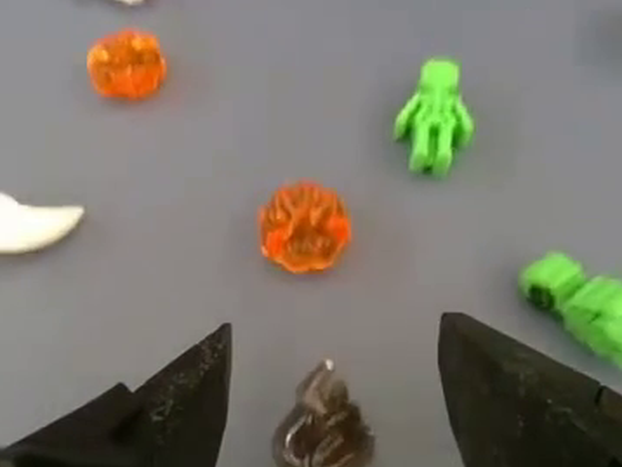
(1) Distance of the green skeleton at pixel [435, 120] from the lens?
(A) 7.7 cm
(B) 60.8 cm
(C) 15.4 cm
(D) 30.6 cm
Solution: C
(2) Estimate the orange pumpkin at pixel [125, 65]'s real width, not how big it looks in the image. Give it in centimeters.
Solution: 2.3 cm.
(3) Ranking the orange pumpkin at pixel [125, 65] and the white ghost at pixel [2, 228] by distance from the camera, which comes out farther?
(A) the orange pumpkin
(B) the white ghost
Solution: A
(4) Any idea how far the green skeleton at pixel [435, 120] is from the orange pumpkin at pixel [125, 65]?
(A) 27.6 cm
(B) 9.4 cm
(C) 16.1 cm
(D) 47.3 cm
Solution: B
